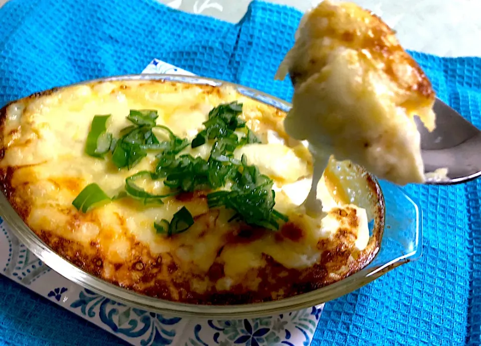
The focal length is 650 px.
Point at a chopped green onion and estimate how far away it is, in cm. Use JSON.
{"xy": [141, 191], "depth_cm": 35.2}
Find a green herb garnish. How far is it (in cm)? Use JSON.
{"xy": [187, 167], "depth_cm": 36.1}
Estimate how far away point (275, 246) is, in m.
0.347
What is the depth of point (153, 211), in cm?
35.5
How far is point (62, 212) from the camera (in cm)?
34.8
